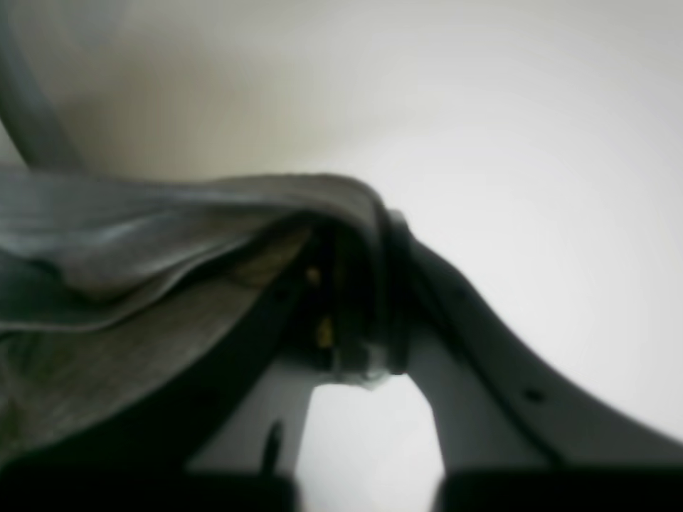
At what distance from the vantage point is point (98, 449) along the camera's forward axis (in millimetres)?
51

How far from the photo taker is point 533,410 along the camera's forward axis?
5.4 cm

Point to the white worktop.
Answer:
[593, 177]

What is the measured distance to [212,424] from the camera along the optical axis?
5.4 cm

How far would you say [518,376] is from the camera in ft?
0.198

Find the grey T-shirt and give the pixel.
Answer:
(94, 242)

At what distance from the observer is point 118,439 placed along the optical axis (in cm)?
5.2

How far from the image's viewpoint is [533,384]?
2.32 inches

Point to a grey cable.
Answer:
[9,92]
